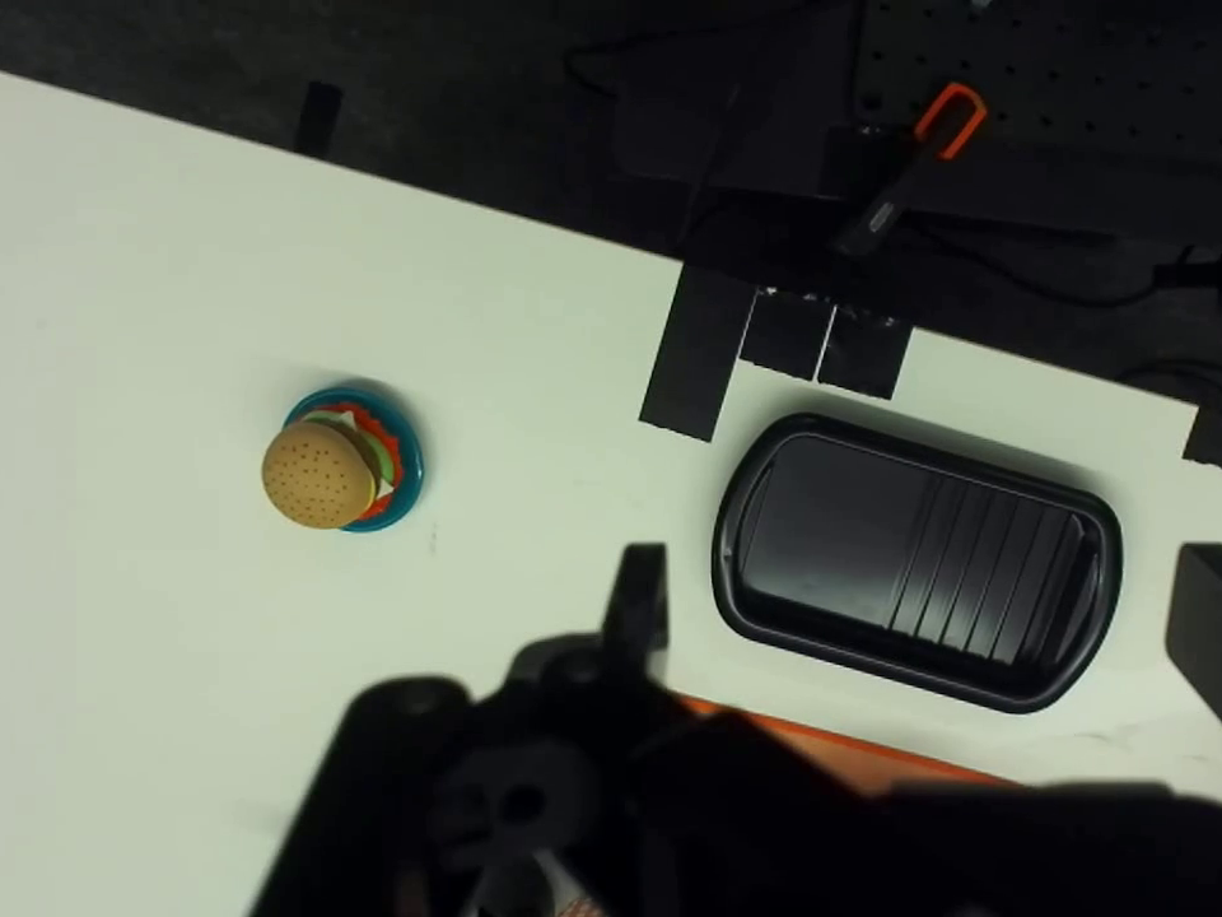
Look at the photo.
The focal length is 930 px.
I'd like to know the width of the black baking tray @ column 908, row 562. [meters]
0.151
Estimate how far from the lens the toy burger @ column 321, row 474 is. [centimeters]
57.2
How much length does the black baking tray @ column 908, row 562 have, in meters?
0.261
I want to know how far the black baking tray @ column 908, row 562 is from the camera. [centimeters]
61.7
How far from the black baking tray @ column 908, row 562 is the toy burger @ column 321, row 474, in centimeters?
37.5
